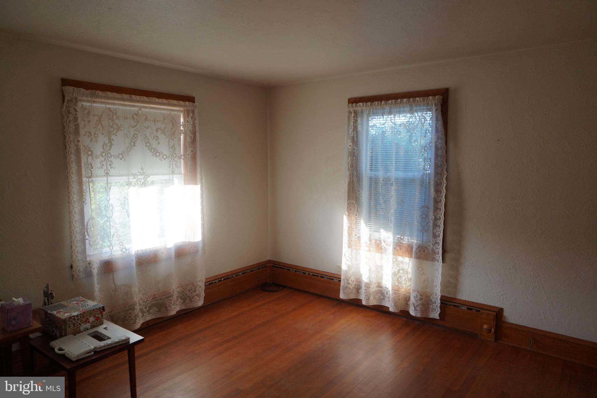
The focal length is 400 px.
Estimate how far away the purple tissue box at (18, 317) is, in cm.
220.8
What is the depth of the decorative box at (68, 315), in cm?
266.2
